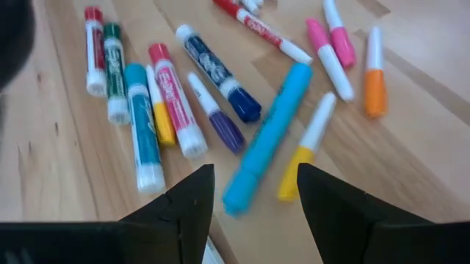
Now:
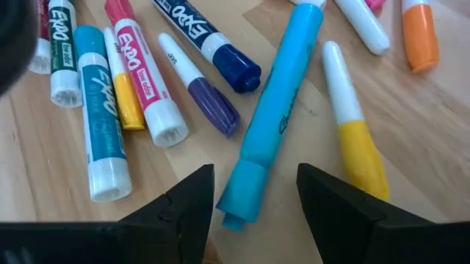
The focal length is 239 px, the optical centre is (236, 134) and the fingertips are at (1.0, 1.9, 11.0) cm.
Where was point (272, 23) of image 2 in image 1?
[274, 72]
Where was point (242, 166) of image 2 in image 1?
[242, 174]
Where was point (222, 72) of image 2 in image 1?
[234, 107]
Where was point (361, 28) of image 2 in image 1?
[336, 81]
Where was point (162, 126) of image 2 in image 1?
[190, 143]
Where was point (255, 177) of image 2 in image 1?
[251, 182]
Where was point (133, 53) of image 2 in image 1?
[169, 87]
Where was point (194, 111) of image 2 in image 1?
[212, 133]
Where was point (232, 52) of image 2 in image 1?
[242, 94]
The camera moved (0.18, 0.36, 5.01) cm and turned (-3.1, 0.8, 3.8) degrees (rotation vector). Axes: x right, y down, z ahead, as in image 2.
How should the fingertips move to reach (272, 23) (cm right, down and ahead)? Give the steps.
Same point in image 1: (274, 72)
Lens distortion: small
Corrected for the turn = (274, 72) rotated by (3.1, -0.8, -3.8) degrees = (266, 56)
Disparity in y = 56 - 23 = 33 px
Pixels from centre = 56 - 134 = -78 px
Depth = (focal length * move down - pixels from centre * move ahead) / disparity = (239 * 0.36 - (-78) * 5.01) / 33 = (86.04 - (-390.78)) / 33 = 476.82 / 33 = 14.4 cm
Right of the camera = (x - centre x) * depth / focal length = (272 - 236) * 14.4 / 239 = 2.2 cm
Down from the camera = (y - centre y) * depth / focal length = (23 - 134) * 14.4 / 239 = -6.7 cm
Offset = (right, down, depth) - fingertips = (2.2, -6.7, 14.4) - (1.0, 1.9, 11.0) = (1.2, -8.6, 3.4) cm
Is that point where the fingertips would close? no
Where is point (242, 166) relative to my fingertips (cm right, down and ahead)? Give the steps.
Same point in image 1: (242, 174)
Lens distortion: small
Corrected for the turn = (242, 174) rotated by (3.1, -0.8, -3.8) degrees = (241, 160)
Disparity in y = 160 - 166 = -6 px, too small to triangulate
Depth ~ 10.4 cm
Right of the camera = (x - centre x) * depth / focal length = (242 - 236) * 10.4 / 239 = 0.3 cm
Down from the camera = (y - centre y) * depth / focal length = (166 - 134) * 10.4 / 239 = 1.4 cm
Offset = (right, down, depth) - fingertips = (0.3, 1.4, 10.4) - (1.0, 1.9, 11.0) = (-0.7, -0.5, -0.6) cm
Is that point where the fingertips would close? yes
